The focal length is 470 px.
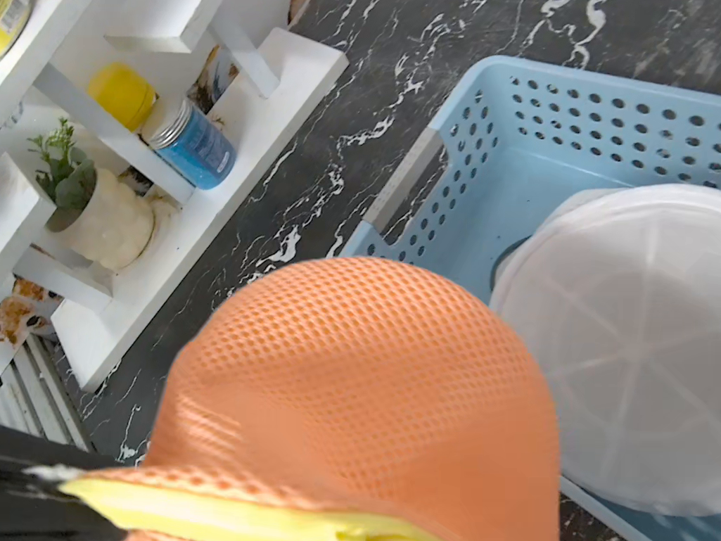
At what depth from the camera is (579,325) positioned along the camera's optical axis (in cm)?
28.8

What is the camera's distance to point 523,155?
1.342 ft

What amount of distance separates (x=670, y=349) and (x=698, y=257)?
4.8 centimetres

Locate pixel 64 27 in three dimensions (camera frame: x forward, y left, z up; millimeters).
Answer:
(400, 242, 182)

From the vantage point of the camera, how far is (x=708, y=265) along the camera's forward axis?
243mm

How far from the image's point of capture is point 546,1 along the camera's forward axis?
48.2cm

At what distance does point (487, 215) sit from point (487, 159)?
4.4cm

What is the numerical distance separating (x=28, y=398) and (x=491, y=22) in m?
0.69

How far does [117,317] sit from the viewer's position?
1.828 feet

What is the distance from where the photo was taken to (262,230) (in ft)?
1.72

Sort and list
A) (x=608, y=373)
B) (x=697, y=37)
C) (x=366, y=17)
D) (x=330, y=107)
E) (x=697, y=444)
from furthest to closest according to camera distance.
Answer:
1. (x=366, y=17)
2. (x=330, y=107)
3. (x=697, y=37)
4. (x=608, y=373)
5. (x=697, y=444)

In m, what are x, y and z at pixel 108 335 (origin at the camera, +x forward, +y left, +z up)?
(0.552, 0.301, -0.075)

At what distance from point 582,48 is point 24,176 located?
0.53 m

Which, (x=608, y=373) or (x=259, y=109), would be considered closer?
(x=608, y=373)

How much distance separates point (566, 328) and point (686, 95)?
0.14 m

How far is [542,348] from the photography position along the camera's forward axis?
0.30 meters

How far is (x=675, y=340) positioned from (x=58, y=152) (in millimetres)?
623

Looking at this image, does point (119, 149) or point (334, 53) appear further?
point (334, 53)

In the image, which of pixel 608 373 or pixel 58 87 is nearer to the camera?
pixel 608 373

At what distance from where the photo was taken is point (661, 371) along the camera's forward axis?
0.848 ft

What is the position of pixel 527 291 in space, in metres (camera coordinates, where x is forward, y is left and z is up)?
(0.302, -0.105, -0.014)

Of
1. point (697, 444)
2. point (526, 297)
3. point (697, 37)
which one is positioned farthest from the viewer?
point (697, 37)

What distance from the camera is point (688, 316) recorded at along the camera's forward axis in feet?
0.83
